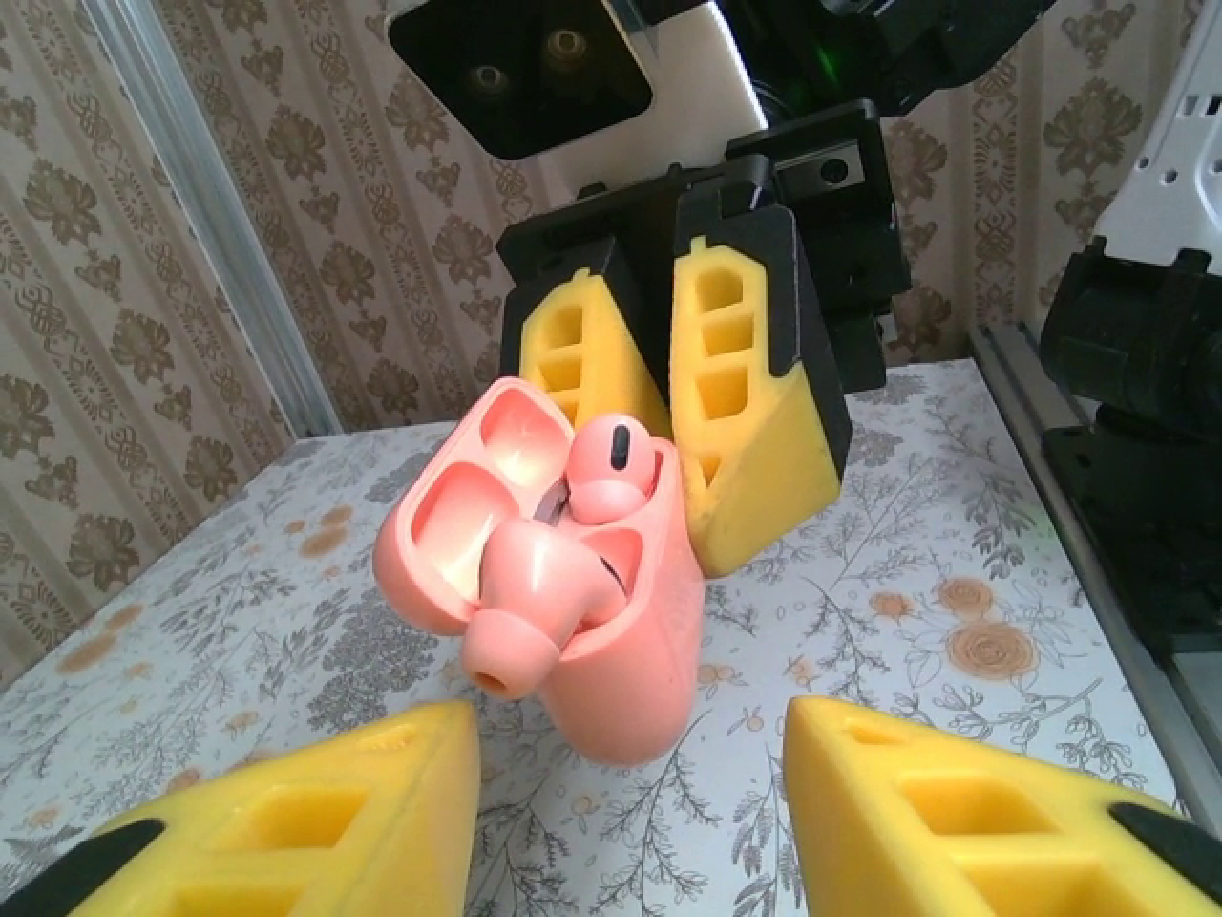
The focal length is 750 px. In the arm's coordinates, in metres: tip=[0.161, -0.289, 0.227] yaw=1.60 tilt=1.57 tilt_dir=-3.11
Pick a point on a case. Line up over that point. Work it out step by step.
Case: pixel (640, 650)
Going straight down, the gripper lands: below the picture
Error right in the picture: about 0.002 m
Error up in the picture: about 0.008 m
Picture right, in the arm's axes = (cos(yaw), sin(yaw)) = (cos(1.60), sin(1.60)) = (-0.029, 1.000)
Picture up, in the arm's axes = (-sin(yaw), cos(yaw)) = (-1.000, -0.029)
Move = error right * picture right + error up * picture up = 0.002 * (-0.029, 1.000) + 0.008 * (-1.000, -0.029) = (-0.008, 0.002) m
Target = tip + move = (0.161, -0.289) + (-0.008, 0.002) = (0.153, -0.287) m
Length of the move = sqrt((-0.008)^2 + 0.002^2) = 0.008 m
Lined up to begin with (within 0.02 m)? 0.008 < 0.02, so yes
